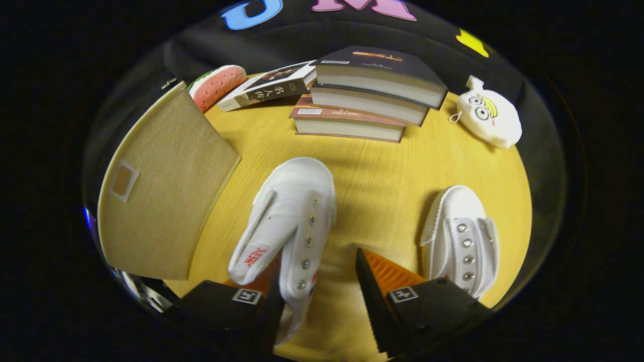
[request] Give me the difference in range between the spot at pixel (342, 144) and the spot at pixel (329, 272), the first being farther. In centimeters, please.
[reply] 8.3 cm
[request] Work out how far the spot at pixel (448, 175) is from the camera's viewpoint. In centimeters, please.
[reply] 19.1 cm
[request] Find the depth of the spot at pixel (198, 140). In centimeters, please.
[reply] 15.0 cm
[request] Can you see whether the spot at pixel (207, 155) or the spot at pixel (456, 161) is farther from the camera?
[reply] The spot at pixel (456, 161)
[request] How far away from the viewer does the spot at pixel (279, 178) sit in centimeters?
[reply] 16.5 cm
[request] What is the direct line distance between the spot at pixel (329, 272) and the spot at pixel (342, 144) in centimeters?
[reply] 19.6 cm
